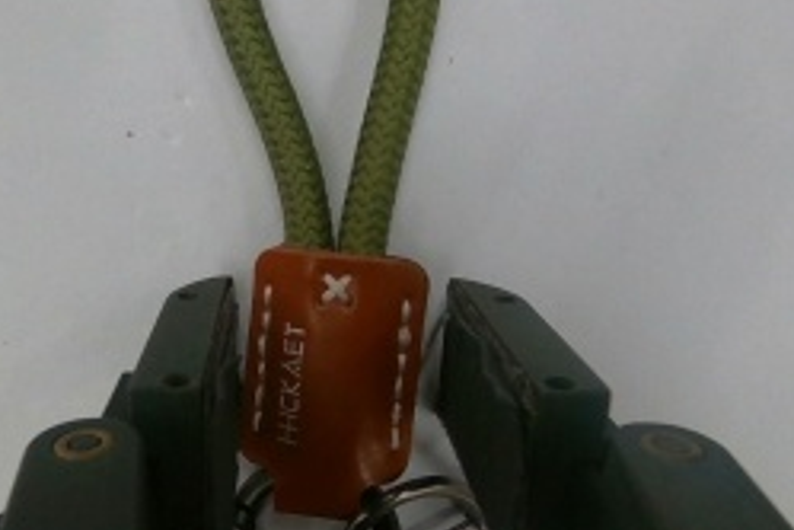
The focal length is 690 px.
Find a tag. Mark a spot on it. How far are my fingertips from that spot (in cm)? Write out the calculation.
Where the fingertips would meet: at (327, 318), depth ≈ 10.8 cm
Tag: at (336, 314), depth ≈ 8.8 cm
Ahead = object depth - fingertip depth = 8.8 - 10.8 = -2.0 cm
Right of the fingertips ≈ 0.0 cm
Down from the fingertips ≈ 0.0 cm
Straight-line distance = √(ahead² + right² + down²) = √((-2.0)² + 0.0² + 0.0²) = 2.0 cm
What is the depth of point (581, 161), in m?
0.108
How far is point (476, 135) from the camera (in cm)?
10.7
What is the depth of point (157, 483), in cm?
7.4
